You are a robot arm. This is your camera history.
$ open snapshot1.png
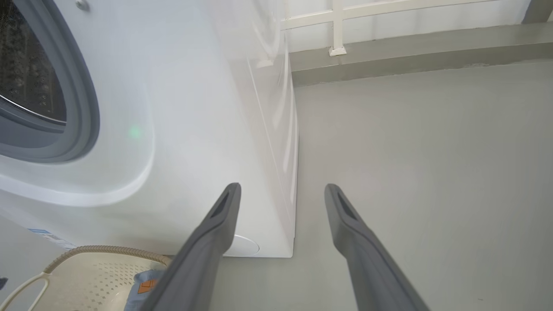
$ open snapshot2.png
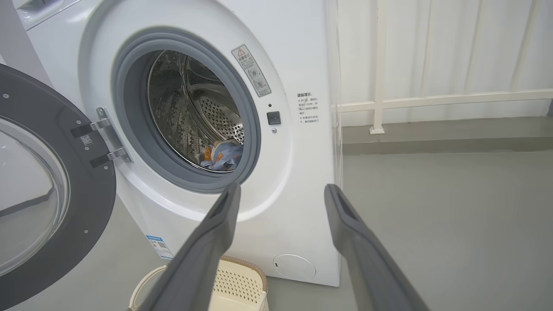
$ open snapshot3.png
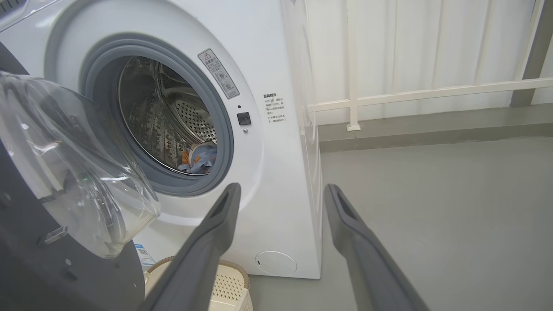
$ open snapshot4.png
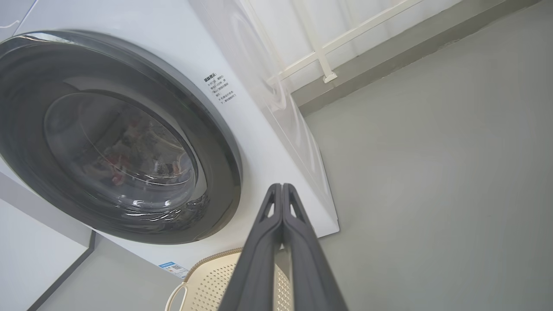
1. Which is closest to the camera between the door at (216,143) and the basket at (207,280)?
the door
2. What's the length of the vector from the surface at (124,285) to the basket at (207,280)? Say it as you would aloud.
six hundred thirty-seven millimetres
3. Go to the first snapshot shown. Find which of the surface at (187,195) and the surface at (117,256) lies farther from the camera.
the surface at (117,256)
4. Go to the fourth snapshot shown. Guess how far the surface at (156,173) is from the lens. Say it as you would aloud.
four hundred eighty-one millimetres
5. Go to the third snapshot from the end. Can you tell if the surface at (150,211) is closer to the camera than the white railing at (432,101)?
yes
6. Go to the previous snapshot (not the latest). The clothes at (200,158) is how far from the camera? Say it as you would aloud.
five hundred fifty-six millimetres
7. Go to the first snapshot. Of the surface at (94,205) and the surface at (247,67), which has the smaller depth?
the surface at (247,67)
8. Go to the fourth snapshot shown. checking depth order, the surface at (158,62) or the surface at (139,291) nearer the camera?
the surface at (158,62)
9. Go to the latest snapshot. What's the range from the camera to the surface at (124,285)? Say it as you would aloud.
eight hundred ninety-one millimetres
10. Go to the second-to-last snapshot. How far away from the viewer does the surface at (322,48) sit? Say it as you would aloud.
nine hundred forty-five millimetres
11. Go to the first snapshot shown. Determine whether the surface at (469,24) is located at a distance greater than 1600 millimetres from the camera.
no
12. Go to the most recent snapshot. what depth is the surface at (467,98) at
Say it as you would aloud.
six hundred eleven millimetres
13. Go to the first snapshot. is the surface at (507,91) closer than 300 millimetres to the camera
no
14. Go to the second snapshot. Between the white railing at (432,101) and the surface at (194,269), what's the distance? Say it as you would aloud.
one thousand one hundred thirteen millimetres
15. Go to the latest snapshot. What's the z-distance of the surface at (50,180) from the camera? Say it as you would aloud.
four hundred thirteen millimetres
